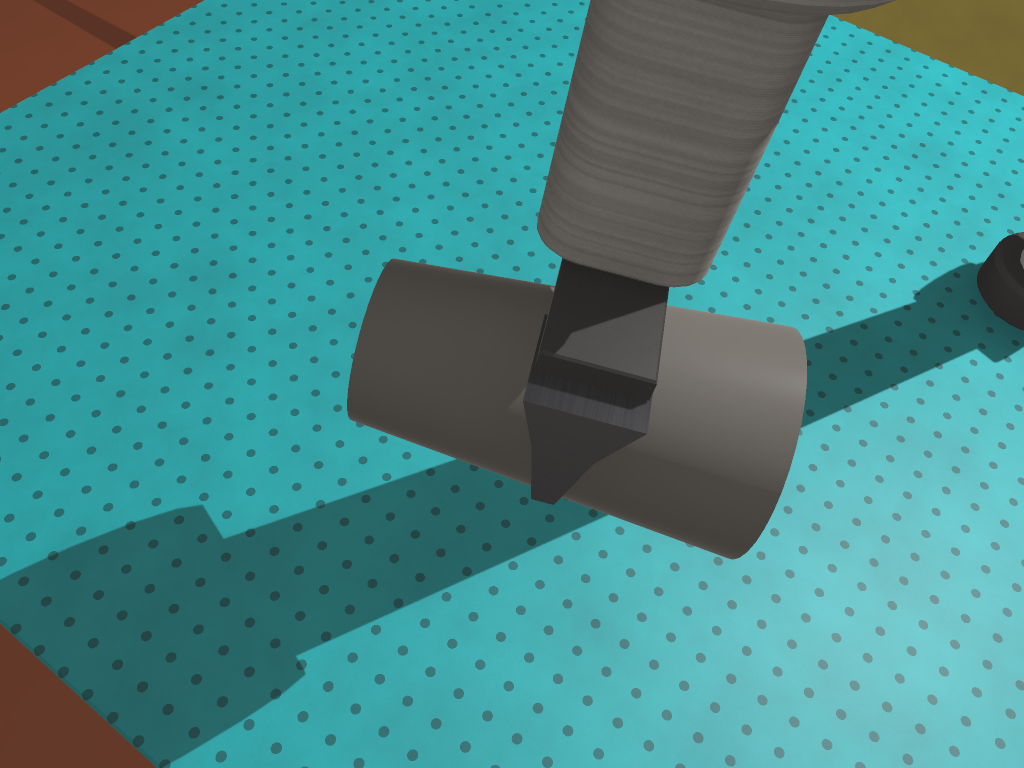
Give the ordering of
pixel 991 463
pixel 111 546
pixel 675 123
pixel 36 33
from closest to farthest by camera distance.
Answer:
1. pixel 675 123
2. pixel 111 546
3. pixel 991 463
4. pixel 36 33

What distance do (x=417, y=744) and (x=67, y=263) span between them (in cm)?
44.3

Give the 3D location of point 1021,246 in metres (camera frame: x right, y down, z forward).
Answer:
(0.404, -0.109, 0.687)

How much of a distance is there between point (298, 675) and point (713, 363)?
1.206 feet

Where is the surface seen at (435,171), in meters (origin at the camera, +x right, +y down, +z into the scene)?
(-0.066, -0.182, 0.741)

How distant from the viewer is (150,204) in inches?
27.37

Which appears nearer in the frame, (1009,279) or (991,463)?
(991,463)

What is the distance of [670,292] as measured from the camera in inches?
26.75

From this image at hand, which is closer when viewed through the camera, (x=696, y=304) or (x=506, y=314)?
(x=506, y=314)

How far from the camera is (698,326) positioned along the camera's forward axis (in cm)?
22.3

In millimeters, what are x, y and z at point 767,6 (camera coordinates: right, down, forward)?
(36, -53, 121)

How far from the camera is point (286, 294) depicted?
651mm

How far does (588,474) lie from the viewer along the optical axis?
0.721 ft

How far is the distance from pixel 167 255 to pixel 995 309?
649mm

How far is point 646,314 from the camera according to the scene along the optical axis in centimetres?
16.9

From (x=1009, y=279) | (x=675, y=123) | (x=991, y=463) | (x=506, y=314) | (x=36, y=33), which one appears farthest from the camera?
(x=36, y=33)

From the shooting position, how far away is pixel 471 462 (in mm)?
234

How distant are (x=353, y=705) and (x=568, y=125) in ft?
1.35

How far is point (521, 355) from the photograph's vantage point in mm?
215

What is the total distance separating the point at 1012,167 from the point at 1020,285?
0.20 meters

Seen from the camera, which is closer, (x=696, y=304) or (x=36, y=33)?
(x=696, y=304)

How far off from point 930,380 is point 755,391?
1.653 feet

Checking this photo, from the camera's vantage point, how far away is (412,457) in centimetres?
57.8
